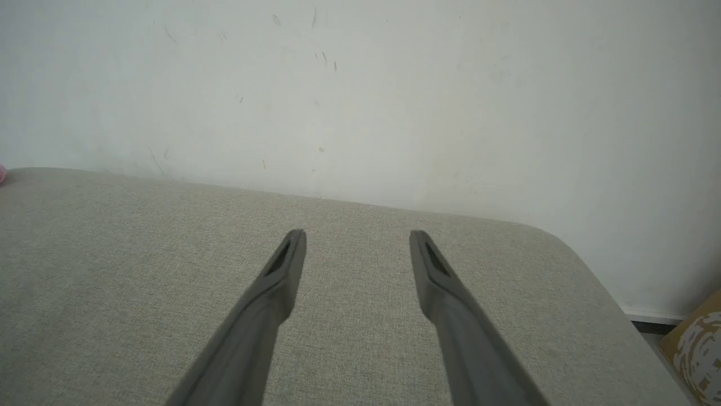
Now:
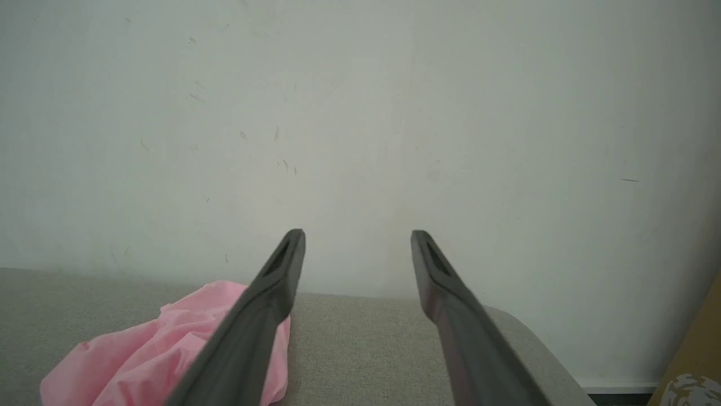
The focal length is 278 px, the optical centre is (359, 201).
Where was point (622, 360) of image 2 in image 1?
[656, 291]
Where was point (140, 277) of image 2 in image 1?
[182, 180]
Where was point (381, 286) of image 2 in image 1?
[419, 201]
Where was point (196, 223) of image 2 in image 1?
[231, 126]
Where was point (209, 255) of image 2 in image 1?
[246, 160]
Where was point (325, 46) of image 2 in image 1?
out of view
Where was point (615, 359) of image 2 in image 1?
[649, 290]
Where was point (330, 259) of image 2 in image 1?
[368, 170]
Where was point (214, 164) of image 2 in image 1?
[246, 58]
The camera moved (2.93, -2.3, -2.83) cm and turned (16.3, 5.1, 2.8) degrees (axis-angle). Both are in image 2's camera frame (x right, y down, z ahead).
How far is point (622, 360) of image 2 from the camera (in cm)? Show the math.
In image 1: (656, 291)
Lens distortion: too large to triangulate
Depth ≈ 61.3 cm
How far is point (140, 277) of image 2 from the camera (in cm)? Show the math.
In image 1: (182, 180)
Lens distortion: small
With the camera's turn undone = (182, 180) rotated by (-16.3, -5.1, -2.8) degrees = (141, 272)
Parallax in y = 272 − 277 = -5 px, too small to triangulate
Depth ≈ 57.1 cm
